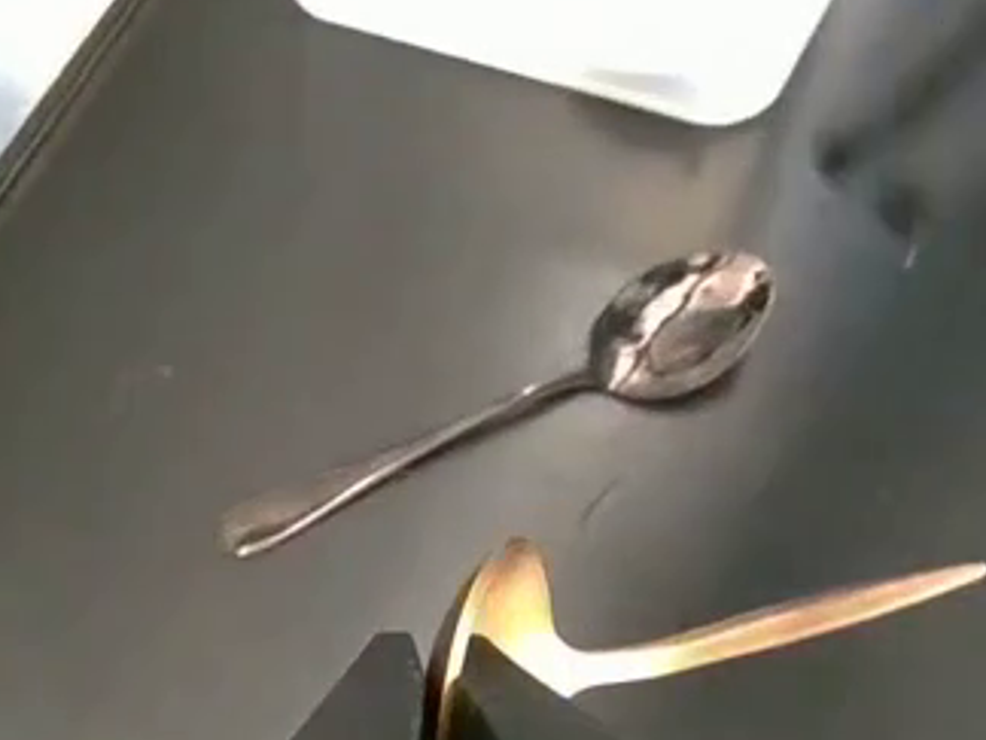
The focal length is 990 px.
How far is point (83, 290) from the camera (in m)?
0.328
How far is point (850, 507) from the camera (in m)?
0.274
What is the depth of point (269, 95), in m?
0.349
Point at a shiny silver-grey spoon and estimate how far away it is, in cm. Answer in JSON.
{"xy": [674, 330], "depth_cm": 27.7}
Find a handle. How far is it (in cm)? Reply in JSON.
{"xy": [275, 519], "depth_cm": 29.1}
